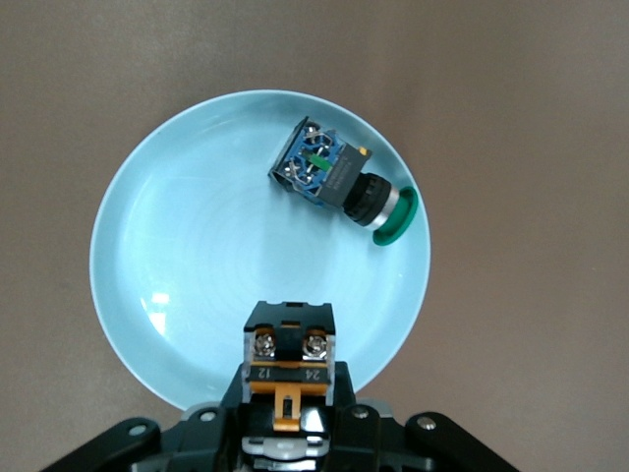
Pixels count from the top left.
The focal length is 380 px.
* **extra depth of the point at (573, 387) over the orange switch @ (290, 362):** 18.9 centimetres
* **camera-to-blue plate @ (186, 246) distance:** 20.7 centimetres
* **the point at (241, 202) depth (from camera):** 21.2 centimetres
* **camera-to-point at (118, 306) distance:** 19.5 centimetres
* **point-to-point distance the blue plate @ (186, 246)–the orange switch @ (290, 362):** 11.1 centimetres
